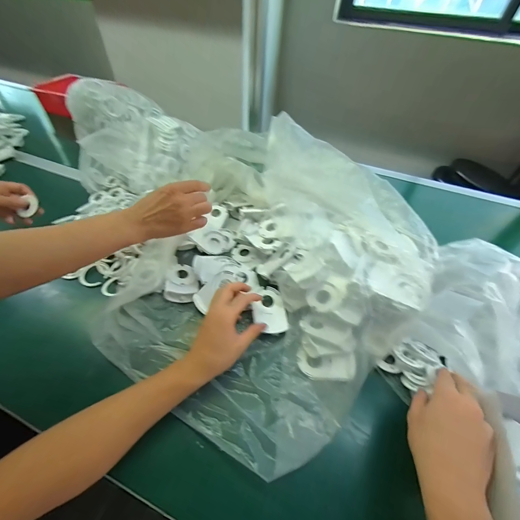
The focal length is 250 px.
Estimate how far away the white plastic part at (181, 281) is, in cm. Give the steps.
Endpoints: (180, 264), (180, 303)
Physical size: about 7.2 cm
Apparent size = 303 - 264 = 39 px
Depth = focal length * physical size / apparent size = 250 * 7.2 / 39 = 46.2 cm
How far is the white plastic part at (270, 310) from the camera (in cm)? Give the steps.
Endpoints: (270, 287), (270, 334)
Physical size: about 8.2 cm
Apparent size = 334 - 287 = 47 px
Depth = focal length * physical size / apparent size = 250 * 8.2 / 47 = 43.6 cm
